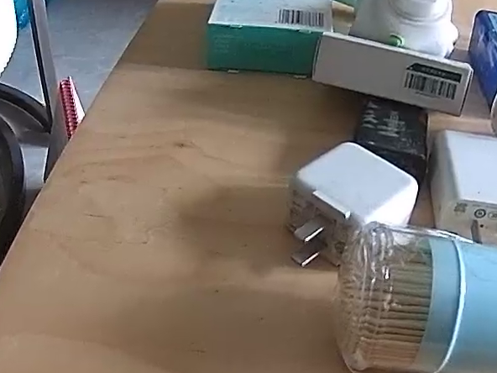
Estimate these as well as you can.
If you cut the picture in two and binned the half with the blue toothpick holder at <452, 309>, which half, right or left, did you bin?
right

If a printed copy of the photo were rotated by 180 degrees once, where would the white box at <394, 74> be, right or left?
left

